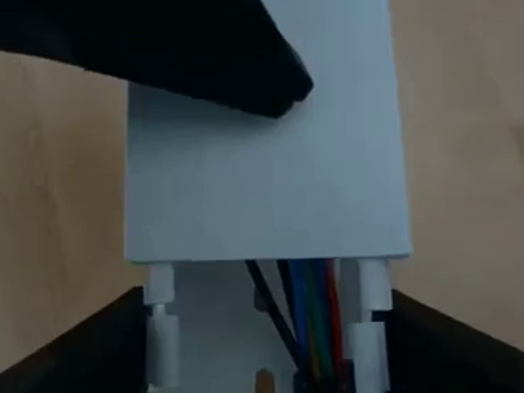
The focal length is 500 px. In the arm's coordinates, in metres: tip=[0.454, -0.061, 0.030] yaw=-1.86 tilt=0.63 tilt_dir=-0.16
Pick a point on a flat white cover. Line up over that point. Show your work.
Flat white cover: at (263, 140)
Where the gripper would land: (267, 320)
Error right in the picture ≈ 0.001 m
Error up in the picture ≈ 0.026 m
Picture right, in the arm's axes = (cos(yaw), sin(yaw)) = (cos(-1.86), sin(-1.86)) = (-0.285, -0.958)
Picture up, in the arm's axes = (-sin(yaw), cos(yaw)) = (0.958, -0.285)
Move = error right × picture right + error up × picture up = 0.001 × (-0.285, -0.958) + 0.026 × (0.958, -0.285) = (0.025, -0.008) m
Target = tip + move = (0.454, -0.061) + (0.025, -0.008) = (0.479, -0.069) m
Length of the move = √(0.025² + (-0.008)²) = 0.026 m
Lined up before the move (within 0.02 m)? 0.026 ≥ 0.02, so no
